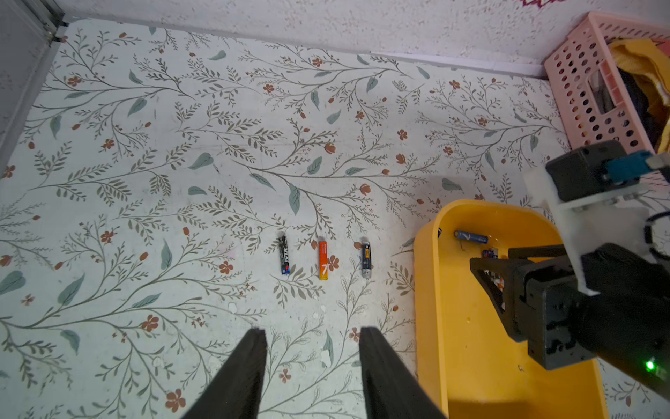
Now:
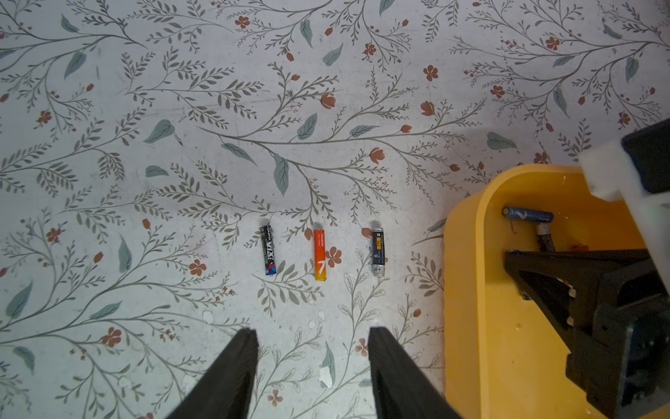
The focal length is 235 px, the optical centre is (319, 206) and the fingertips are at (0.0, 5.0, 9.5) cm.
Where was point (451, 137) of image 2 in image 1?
[417, 180]
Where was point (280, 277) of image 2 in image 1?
[291, 277]
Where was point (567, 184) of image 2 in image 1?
[497, 215]
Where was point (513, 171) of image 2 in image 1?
[459, 202]
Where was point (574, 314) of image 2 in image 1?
[505, 299]
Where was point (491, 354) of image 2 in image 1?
[449, 341]
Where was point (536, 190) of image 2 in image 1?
[476, 219]
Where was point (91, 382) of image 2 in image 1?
[129, 361]
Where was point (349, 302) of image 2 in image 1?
[344, 298]
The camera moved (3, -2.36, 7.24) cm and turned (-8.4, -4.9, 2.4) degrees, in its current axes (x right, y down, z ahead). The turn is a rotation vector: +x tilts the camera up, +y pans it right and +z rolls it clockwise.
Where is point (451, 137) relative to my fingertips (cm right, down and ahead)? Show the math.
Same point in image 1: (417, 180)
Lens distortion: small
Without the rotation = (417, 180) rotated by (8.4, 4.9, -2.4) degrees = (443, 138)
Disparity in x = 443 - 451 = -8 px, too small to triangulate
Depth ≈ 24.2 cm
Right of the camera ≈ 13.7 cm
Down from the camera ≈ -6.7 cm
From the fingertips = (right, down, depth) - fingertips = (13.7, -6.7, 24.2) - (0.0, 5.0, 9.5) = (13.7, -11.7, 14.7) cm
Would the fingertips close on that exact spot? no
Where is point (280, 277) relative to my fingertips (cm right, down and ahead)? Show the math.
Same point in image 1: (291, 277)
Lens distortion: small
Without the rotation = (291, 277) rotated by (8.4, 4.9, -2.4) degrees = (314, 241)
Disparity in y = 241 - 277 = -36 px
Pixels from centre = 241 - 206 = 35 px
Depth = (focal length · move down - pixels from centre · move ahead) / disparity = (235 · (-2.36) - 35 · 7.24) / (-36) = (-554.6 - 253.4) / (-36) = -808 / (-36) = 22.4 cm
Right of the camera ≈ -3.7 cm
Down from the camera ≈ 6.3 cm
From the fingertips = (right, down, depth) - fingertips = (-3.7, 6.3, 22.4) - (0.0, 5.0, 9.5) = (-3.7, 1.3, 12.9) cm
Would the fingertips close on that exact spot? no
